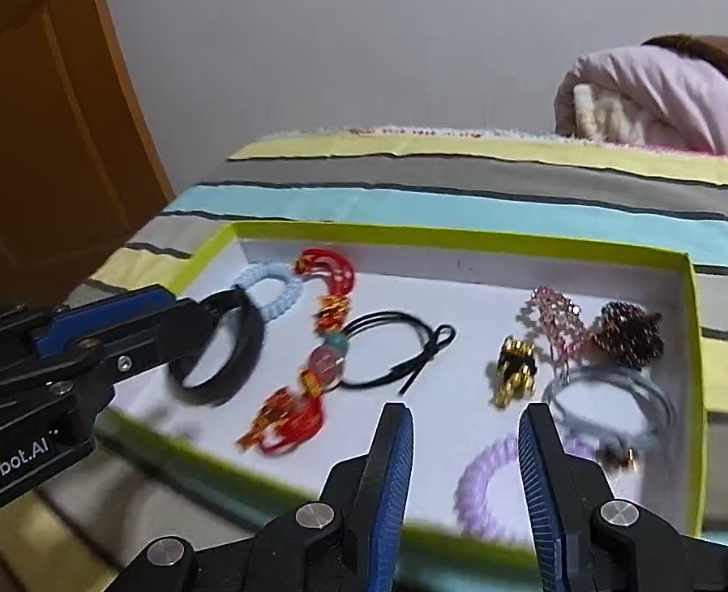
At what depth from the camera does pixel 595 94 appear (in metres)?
0.58

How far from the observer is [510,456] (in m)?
0.18

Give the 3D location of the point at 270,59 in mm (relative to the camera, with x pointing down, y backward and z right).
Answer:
(-617, -1208, -270)

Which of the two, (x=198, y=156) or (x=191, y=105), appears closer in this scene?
(x=191, y=105)

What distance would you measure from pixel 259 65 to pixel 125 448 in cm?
120.8

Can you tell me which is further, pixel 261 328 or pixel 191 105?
pixel 191 105

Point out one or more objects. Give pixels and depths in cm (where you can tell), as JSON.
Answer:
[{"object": "purple coil tie", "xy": [490, 489]}, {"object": "gold charm", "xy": [519, 375], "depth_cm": 20.0}, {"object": "black bangle", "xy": [219, 355]}, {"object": "grey ring", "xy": [612, 404]}]

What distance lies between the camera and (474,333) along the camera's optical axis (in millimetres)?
239

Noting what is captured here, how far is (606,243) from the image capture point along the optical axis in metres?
0.22

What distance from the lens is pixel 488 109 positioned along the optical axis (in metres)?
1.28

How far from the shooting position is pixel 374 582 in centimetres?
7.1

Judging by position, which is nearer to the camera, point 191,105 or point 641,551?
point 641,551

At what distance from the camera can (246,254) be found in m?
0.33

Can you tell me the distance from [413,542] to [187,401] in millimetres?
146

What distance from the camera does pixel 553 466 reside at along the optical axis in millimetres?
89

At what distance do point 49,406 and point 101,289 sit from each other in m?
0.30

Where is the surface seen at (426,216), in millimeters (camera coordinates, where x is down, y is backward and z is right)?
(-53, -331, 41)

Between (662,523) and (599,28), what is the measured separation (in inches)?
55.21
